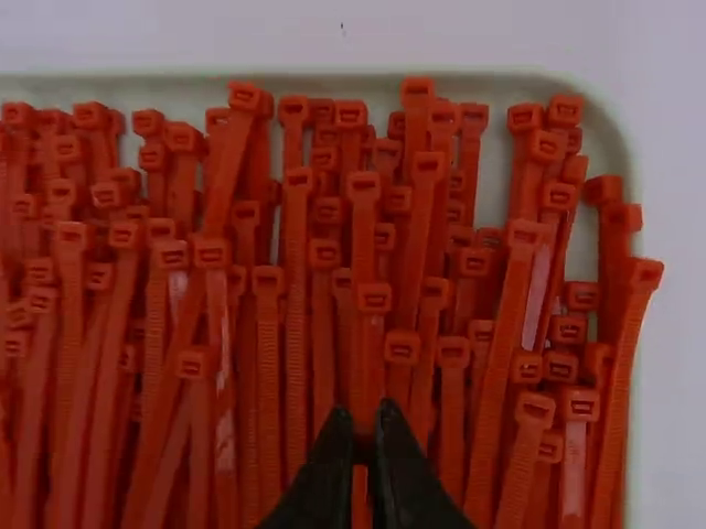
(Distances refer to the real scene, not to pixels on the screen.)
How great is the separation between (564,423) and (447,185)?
7.3 cm

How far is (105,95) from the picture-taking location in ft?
0.474

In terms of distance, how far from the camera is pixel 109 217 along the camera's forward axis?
5.28 inches

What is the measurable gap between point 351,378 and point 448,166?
6.6cm

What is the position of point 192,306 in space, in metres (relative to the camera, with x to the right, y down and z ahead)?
(-0.048, 0.011, 0.122)

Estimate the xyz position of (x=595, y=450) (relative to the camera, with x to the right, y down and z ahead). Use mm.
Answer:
(63, 49, 115)

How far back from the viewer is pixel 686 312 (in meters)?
0.130

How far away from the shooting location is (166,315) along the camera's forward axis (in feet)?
0.406

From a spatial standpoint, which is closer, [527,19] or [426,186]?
[426,186]

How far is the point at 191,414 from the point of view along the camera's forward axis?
4.74 inches

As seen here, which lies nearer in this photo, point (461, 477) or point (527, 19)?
point (461, 477)

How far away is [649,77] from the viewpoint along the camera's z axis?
0.448 feet

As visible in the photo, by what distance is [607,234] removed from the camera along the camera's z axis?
0.122 metres

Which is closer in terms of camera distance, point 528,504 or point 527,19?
point 528,504

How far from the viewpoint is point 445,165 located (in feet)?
0.406

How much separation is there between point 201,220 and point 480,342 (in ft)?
0.302
